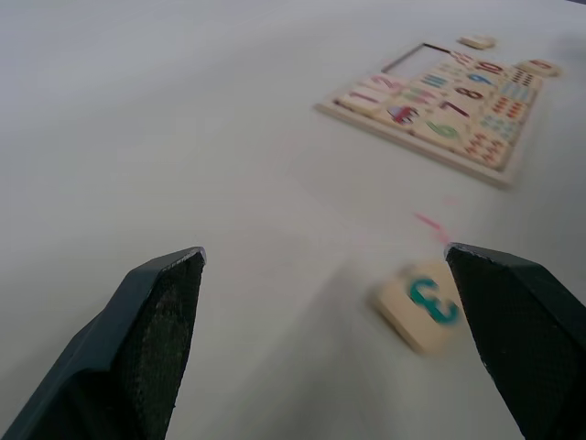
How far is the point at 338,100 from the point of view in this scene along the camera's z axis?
0.817 feet

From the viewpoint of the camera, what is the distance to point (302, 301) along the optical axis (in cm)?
13.4

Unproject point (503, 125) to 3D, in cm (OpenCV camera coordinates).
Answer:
(14.7, -6.6, 24.8)

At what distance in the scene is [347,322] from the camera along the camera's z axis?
13.0cm

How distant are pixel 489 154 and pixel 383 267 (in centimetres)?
12.2

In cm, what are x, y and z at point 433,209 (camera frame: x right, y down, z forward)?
(7.1, -0.5, 18.1)

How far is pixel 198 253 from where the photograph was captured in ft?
0.32

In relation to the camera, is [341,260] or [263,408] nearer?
[263,408]

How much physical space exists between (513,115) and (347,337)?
229mm

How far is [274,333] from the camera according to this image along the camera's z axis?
0.12 meters

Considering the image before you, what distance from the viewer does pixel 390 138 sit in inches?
8.80

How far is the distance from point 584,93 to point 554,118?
0.09 metres

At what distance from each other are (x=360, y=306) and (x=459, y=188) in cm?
10.3

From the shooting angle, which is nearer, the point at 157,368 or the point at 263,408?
the point at 157,368

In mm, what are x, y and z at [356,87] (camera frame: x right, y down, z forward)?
(48, -98, 266)

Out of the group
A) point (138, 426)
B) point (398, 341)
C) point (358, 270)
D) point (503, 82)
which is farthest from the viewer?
point (503, 82)

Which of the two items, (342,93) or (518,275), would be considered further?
(342,93)

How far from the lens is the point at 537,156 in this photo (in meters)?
0.23

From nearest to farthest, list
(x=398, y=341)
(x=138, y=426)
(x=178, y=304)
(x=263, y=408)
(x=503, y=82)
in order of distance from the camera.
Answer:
(x=138, y=426) < (x=178, y=304) < (x=263, y=408) < (x=398, y=341) < (x=503, y=82)

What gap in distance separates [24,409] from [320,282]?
102 millimetres

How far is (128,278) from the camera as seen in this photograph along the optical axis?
0.07 metres

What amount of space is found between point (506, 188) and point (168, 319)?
0.650ft

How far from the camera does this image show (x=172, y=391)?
0.07 meters
